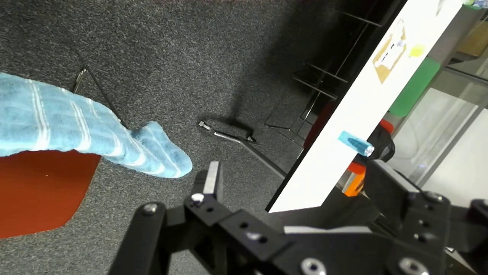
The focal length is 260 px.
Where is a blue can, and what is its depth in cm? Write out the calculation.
Position in the image: (352, 142)
Edges: (340, 133), (371, 153)
Apparent size = sqrt((371 - 340)^2 + (153 - 133)^2) = 37 px
Real size ≈ 16.9 cm
Distance from the camera = focal length * real size / apparent size = 260 * 16.9 / 37 = 118.8 cm
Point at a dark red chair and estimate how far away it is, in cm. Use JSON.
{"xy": [42, 195], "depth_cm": 75.3}
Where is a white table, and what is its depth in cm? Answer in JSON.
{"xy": [312, 179], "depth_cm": 140.4}
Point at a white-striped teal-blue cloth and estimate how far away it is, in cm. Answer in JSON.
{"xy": [95, 126], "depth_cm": 47.3}
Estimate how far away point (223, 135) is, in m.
1.719
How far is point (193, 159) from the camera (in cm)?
180.7
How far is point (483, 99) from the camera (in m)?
2.677
